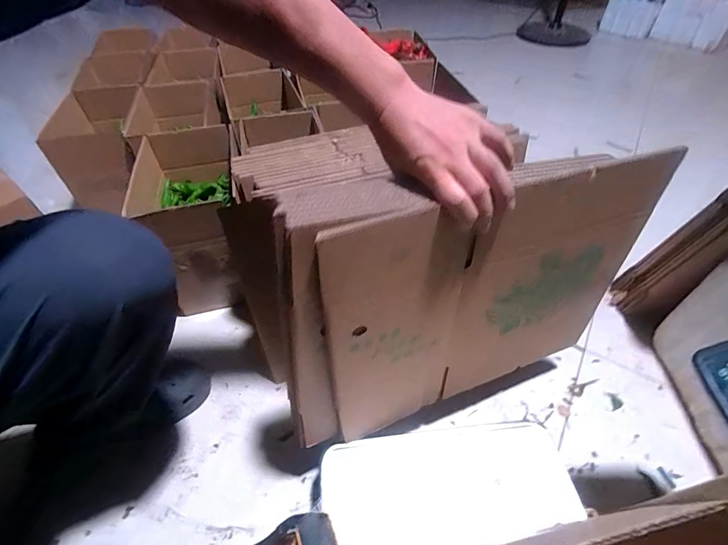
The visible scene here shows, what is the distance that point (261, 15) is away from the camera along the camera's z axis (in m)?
0.295

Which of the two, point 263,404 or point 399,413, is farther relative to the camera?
point 263,404

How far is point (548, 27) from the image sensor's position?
2019mm

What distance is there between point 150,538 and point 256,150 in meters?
0.590

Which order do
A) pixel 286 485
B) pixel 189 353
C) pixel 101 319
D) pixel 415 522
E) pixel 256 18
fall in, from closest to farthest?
pixel 256 18 → pixel 101 319 → pixel 415 522 → pixel 286 485 → pixel 189 353

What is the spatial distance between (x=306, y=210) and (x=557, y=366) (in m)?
0.618

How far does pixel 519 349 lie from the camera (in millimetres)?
563

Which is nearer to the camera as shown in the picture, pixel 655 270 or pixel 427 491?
pixel 427 491

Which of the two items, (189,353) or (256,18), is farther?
(189,353)

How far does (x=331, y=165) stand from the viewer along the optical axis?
0.549m

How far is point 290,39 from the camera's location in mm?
303

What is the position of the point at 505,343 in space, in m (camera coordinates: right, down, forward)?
(0.207, 0.103, 0.534)

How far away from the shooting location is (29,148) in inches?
80.05

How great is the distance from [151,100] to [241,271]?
74.6 centimetres

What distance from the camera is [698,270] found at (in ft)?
2.104

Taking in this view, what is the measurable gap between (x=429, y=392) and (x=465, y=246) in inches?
10.46

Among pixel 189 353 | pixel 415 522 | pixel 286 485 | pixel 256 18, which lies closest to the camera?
pixel 256 18

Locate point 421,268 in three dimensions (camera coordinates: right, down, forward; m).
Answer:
(0.057, -0.004, 0.361)

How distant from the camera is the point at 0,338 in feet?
0.980

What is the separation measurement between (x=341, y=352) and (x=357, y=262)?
0.387 ft

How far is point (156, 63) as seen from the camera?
1158mm

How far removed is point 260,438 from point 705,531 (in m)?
0.563

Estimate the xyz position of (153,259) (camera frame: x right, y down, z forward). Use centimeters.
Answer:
(-19.7, -1.2, 34.4)
